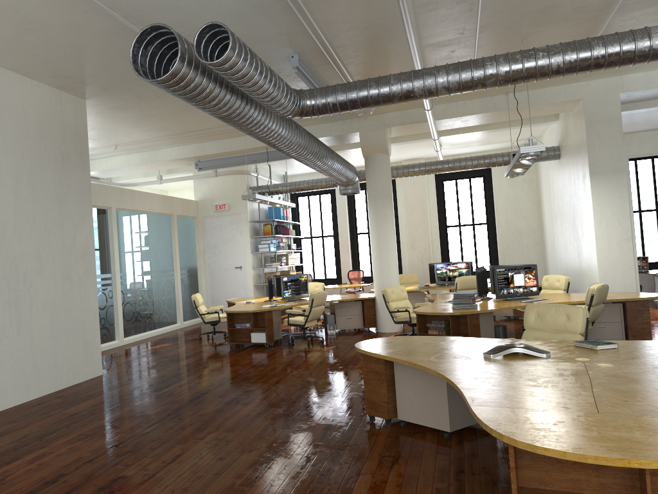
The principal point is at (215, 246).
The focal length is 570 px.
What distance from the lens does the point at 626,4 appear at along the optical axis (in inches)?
271

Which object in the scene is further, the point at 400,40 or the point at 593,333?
the point at 593,333

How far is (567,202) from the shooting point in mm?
12337

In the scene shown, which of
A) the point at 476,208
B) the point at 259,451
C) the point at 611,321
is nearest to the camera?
the point at 259,451

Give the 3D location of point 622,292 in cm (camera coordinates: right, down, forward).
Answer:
(708, 79, 989)

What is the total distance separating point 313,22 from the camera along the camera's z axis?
21.8ft

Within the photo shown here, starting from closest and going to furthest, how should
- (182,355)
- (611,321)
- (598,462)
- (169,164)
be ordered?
(598,462)
(611,321)
(182,355)
(169,164)

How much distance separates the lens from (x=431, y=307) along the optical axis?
29.6 feet

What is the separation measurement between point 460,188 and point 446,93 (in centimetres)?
1963

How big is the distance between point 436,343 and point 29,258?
5257 mm

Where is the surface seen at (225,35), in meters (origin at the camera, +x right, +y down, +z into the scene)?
(0.10, -1.91, 5.15)

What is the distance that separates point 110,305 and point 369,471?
8.68 meters

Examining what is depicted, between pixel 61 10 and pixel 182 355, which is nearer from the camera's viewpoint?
pixel 61 10

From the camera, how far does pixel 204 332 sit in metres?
13.7

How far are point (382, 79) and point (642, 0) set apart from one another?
3.31m

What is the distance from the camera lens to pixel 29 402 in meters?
7.46

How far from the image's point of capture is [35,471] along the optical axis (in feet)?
15.9

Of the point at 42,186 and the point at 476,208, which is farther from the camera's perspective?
the point at 476,208

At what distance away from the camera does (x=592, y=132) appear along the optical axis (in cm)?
1006

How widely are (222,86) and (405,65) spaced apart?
4006 millimetres

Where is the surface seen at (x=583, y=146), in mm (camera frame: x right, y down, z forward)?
(6704, -1817, 10364)

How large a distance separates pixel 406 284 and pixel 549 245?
3919mm

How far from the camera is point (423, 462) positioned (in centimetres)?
446
